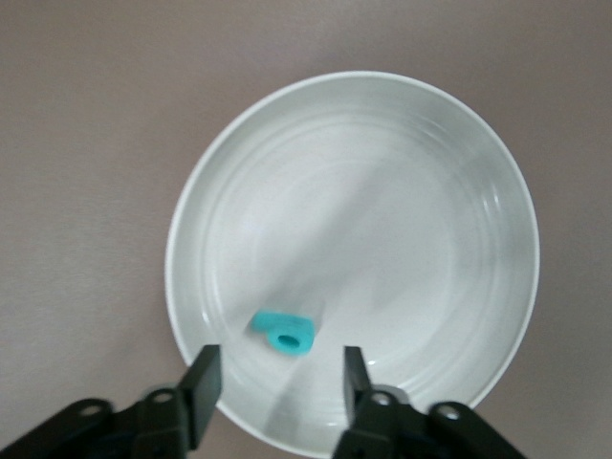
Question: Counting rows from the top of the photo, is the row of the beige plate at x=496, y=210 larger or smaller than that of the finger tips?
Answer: Smaller.

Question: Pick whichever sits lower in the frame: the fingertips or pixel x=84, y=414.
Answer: Pixel x=84, y=414.

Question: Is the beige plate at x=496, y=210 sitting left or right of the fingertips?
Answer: Right.

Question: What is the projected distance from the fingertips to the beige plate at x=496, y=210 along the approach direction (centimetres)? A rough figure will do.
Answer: 5 cm.

